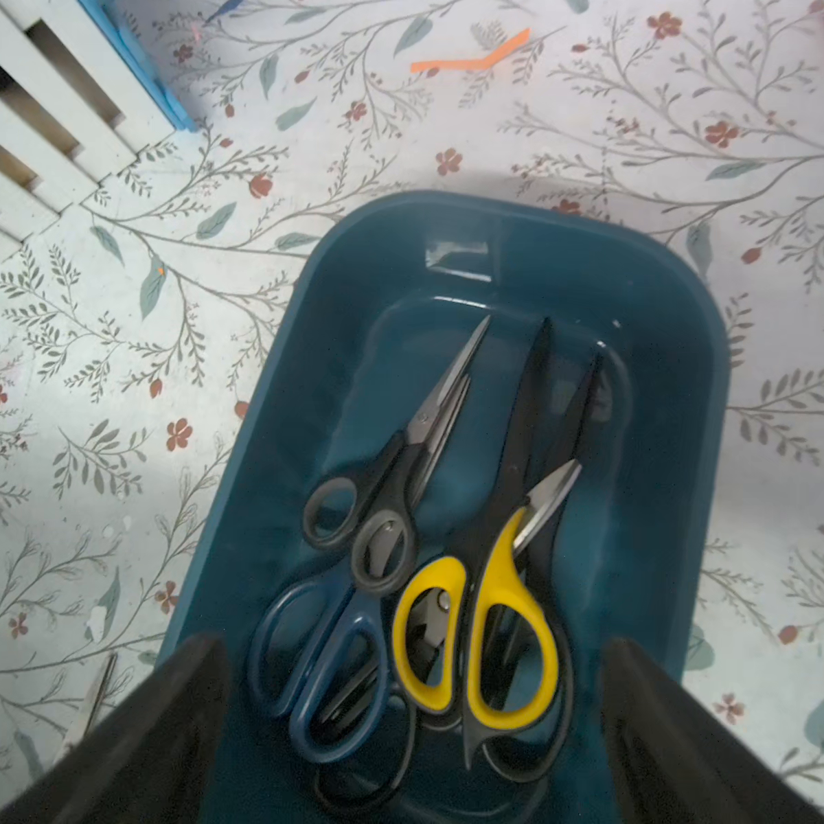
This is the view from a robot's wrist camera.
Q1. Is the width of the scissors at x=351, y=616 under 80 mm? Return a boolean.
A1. true

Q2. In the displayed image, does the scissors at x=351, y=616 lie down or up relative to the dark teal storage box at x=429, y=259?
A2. down

